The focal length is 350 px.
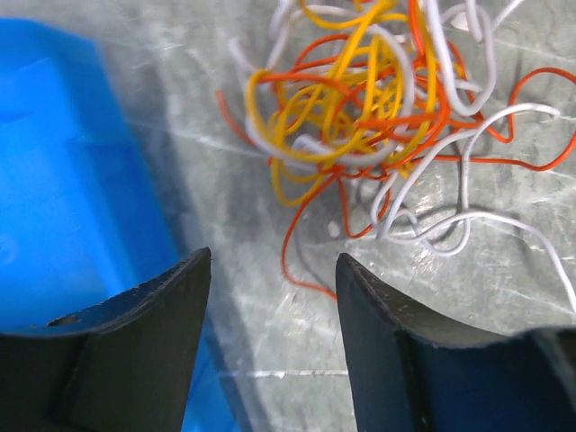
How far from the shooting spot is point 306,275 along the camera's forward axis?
185 mm

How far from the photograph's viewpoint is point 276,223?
0.588ft

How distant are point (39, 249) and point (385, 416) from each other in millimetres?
205

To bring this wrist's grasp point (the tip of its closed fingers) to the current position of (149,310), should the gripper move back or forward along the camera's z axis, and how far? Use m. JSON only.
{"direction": "back", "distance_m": 0.064}

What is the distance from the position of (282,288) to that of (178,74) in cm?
11.9

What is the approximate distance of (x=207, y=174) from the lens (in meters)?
0.177

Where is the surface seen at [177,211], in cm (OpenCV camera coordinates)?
(-5.7, -0.4, 18.4)

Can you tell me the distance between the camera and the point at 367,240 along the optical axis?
0.576 feet

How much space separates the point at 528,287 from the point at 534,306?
11 mm

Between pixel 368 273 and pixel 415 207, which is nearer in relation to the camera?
pixel 368 273

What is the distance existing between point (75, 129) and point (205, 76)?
0.217 ft

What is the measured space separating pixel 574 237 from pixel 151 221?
19.5 centimetres

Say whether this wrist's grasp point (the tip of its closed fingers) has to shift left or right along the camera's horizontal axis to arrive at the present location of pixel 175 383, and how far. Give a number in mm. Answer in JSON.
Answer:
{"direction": "left", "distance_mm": 27}

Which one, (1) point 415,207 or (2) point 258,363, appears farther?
(2) point 258,363

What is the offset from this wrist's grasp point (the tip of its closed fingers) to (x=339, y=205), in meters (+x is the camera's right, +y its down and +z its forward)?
(0.032, -0.024, 0.024)

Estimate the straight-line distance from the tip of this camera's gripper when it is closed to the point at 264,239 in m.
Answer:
0.034

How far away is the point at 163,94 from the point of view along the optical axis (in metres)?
0.169

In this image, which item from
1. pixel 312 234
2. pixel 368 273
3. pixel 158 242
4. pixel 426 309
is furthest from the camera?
pixel 312 234

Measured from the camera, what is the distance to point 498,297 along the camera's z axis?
175 millimetres

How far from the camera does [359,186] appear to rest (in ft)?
0.555

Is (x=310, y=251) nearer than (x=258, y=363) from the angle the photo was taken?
Yes

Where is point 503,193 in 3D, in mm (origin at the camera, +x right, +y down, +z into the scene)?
(101, -11, 162)

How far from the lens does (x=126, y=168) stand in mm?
145

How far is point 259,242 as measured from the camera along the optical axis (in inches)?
7.21

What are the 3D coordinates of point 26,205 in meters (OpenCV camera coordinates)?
(-0.144, -0.007, 0.193)

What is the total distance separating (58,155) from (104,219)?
0.089 ft

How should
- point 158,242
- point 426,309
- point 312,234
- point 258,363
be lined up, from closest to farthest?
1. point 426,309
2. point 158,242
3. point 312,234
4. point 258,363
